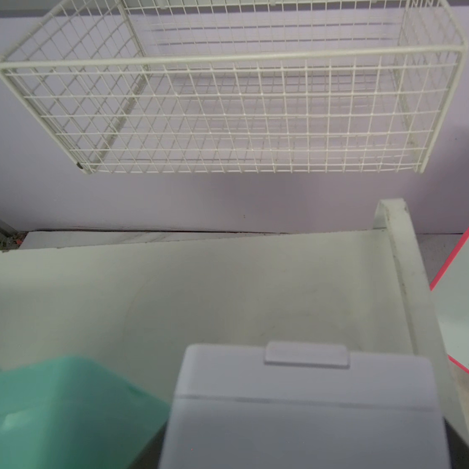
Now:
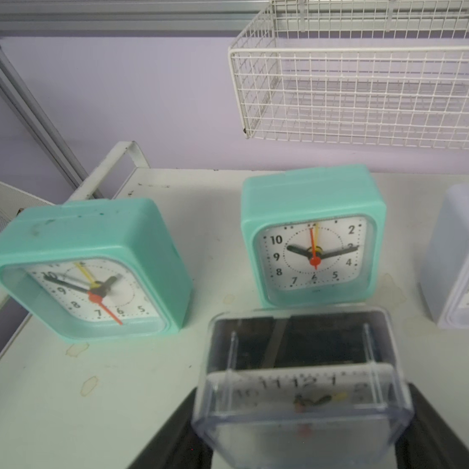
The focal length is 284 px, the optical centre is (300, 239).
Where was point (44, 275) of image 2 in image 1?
out of view
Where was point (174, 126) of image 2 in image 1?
[45, 132]
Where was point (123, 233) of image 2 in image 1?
out of view
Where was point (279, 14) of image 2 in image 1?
out of view
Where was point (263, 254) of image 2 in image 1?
out of view
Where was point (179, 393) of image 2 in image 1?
out of view
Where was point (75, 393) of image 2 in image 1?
out of view
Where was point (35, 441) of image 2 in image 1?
out of view
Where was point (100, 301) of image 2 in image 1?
out of view
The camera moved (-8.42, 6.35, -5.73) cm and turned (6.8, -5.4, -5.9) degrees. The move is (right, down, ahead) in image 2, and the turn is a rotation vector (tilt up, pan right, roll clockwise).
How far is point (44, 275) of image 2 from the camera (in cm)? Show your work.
Same point in image 1: out of view, so can't triangulate
Depth by eye ≈ 11.9 cm
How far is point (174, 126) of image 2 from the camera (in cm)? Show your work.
Same point in image 1: (45, 132)
Lens distortion: small, but non-square pixels can throw off triangulation
Depth by eye ≈ 50.7 cm
